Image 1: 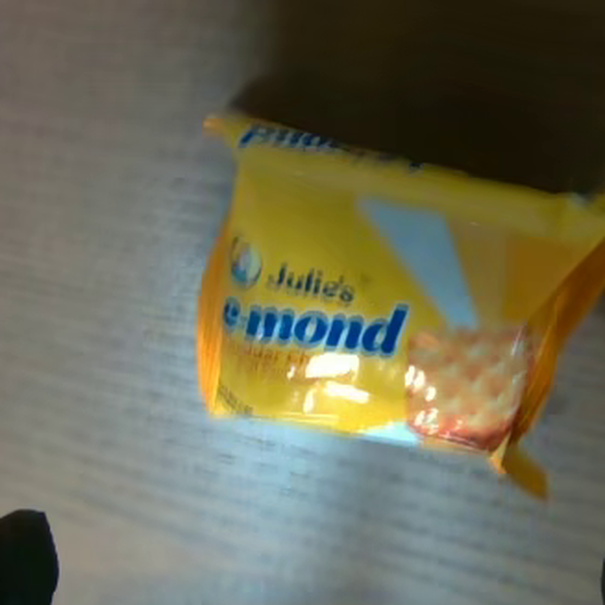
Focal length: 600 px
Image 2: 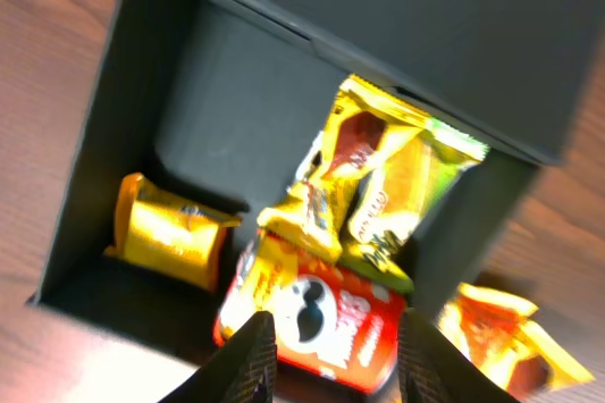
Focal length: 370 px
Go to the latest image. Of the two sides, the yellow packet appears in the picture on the left.
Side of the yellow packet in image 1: right.
